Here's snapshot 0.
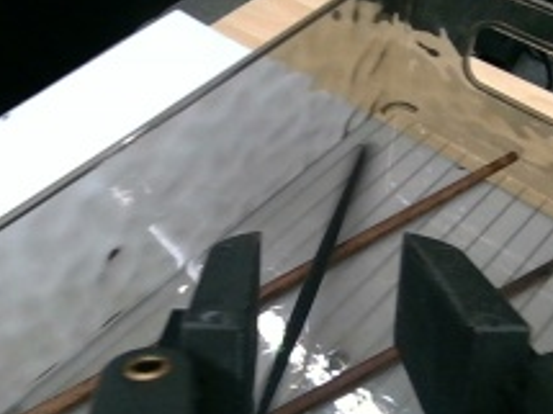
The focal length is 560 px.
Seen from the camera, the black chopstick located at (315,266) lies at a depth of 0.23 m.
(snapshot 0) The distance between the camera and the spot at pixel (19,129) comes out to 0.30 m.
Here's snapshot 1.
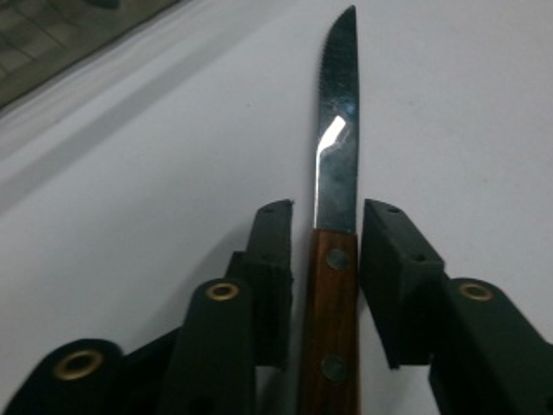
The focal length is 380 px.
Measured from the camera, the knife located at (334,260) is 0.09 m away.
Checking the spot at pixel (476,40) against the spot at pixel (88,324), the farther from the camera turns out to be the spot at pixel (476,40).
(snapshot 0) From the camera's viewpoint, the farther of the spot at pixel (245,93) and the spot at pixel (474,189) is the spot at pixel (474,189).
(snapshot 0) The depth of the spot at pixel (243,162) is 0.22 m.
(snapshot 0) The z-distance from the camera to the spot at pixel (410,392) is 0.19 m.
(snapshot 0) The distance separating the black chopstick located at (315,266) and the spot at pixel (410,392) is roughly 0.06 m.
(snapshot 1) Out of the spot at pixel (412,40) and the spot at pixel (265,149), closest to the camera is the spot at pixel (265,149).
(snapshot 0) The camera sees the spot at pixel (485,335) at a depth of 0.07 m.
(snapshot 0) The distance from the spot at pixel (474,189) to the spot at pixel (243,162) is 0.10 m.
